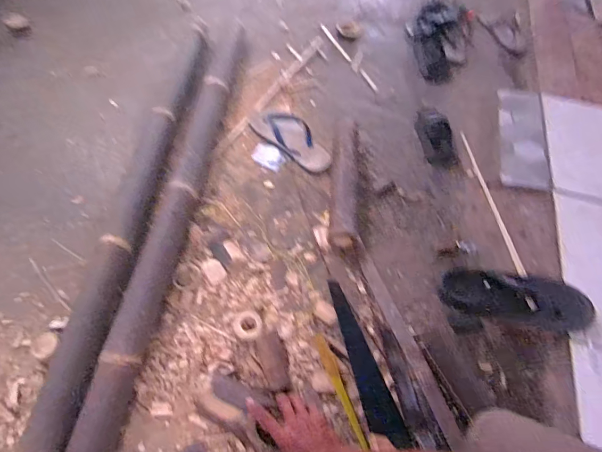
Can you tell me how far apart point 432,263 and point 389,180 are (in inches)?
10.34

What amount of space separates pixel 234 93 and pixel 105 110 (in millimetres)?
380

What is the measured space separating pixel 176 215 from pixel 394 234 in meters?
0.523

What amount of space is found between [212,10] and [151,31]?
22.1 centimetres

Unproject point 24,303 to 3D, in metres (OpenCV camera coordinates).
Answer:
(-0.568, 0.160, 0.716)

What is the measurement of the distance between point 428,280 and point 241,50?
2.947 ft

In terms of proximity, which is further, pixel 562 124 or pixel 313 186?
pixel 562 124

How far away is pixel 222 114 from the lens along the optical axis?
102.3cm

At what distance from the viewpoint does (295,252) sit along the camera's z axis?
86.4 centimetres

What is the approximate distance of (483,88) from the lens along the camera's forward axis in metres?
1.195

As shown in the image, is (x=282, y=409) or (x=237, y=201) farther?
(x=237, y=201)

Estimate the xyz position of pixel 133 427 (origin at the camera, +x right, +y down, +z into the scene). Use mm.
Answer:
(-293, 352, 603)

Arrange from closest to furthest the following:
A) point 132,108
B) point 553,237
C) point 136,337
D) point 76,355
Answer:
point 76,355 < point 136,337 < point 553,237 < point 132,108

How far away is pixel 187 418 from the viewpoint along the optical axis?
630mm

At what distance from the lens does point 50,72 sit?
1.168m

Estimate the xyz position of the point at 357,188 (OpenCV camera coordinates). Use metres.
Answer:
(0.140, -0.090, 0.951)

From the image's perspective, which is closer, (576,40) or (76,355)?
(76,355)

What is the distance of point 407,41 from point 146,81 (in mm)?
891

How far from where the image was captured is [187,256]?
814mm

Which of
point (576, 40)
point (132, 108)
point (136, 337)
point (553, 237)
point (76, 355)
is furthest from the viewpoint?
point (576, 40)

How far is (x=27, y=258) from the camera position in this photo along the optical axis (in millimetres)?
788

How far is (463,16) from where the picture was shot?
4.517ft

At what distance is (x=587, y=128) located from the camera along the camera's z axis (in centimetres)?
110.3
